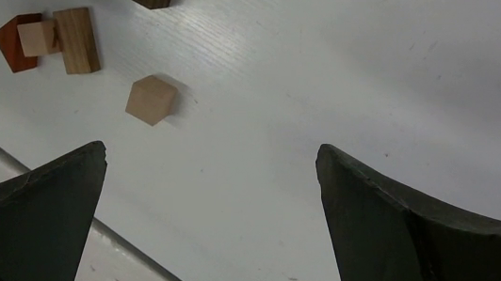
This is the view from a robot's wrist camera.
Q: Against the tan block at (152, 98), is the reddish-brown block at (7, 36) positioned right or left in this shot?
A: Left
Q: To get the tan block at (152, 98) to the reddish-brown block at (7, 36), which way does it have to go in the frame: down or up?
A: Up
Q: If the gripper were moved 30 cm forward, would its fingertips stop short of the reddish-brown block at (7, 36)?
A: No
